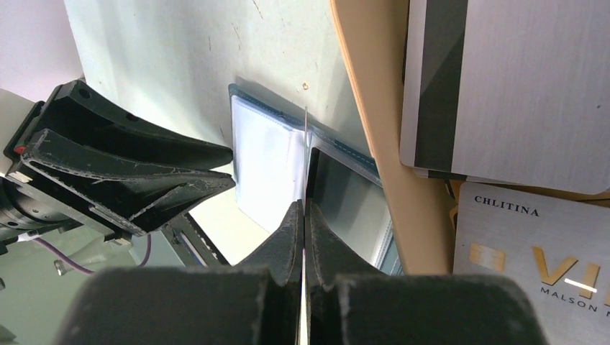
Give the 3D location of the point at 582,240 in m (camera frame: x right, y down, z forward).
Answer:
(0.077, 0.019, 0.085)

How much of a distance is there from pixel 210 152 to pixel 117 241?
0.099 m

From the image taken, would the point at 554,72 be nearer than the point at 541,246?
Yes

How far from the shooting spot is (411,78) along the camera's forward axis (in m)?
0.100

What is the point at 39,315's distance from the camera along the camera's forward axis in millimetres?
1016

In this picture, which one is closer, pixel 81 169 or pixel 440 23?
pixel 440 23

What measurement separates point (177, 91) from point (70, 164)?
145 mm

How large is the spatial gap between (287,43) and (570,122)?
14.0 centimetres

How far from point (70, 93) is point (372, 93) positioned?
0.206m

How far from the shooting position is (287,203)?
0.215 metres

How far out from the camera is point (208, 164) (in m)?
0.256

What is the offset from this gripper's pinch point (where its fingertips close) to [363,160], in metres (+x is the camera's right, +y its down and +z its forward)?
(0.030, -0.023, 0.009)

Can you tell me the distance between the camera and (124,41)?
1.217 ft

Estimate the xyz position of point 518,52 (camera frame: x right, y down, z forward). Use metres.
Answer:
(0.053, -0.030, 0.077)

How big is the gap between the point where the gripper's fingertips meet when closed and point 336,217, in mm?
43

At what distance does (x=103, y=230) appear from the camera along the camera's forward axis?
0.743 ft

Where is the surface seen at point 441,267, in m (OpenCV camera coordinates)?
(0.051, 0.036, 0.117)

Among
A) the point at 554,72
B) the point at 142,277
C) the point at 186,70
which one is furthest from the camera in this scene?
the point at 186,70

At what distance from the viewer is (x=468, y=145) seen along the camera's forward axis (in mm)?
89

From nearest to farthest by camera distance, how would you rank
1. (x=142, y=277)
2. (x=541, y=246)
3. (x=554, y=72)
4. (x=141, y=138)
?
1. (x=142, y=277)
2. (x=554, y=72)
3. (x=541, y=246)
4. (x=141, y=138)

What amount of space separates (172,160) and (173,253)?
0.335m

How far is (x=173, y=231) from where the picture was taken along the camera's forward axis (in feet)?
1.552

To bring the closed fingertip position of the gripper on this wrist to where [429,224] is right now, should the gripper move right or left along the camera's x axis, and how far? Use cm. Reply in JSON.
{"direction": "right", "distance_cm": 4.6}

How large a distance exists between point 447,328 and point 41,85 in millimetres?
822

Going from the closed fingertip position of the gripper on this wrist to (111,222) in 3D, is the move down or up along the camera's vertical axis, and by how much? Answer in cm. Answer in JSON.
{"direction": "down", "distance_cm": 2.0}

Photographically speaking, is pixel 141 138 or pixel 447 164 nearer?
pixel 447 164

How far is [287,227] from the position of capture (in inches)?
4.25
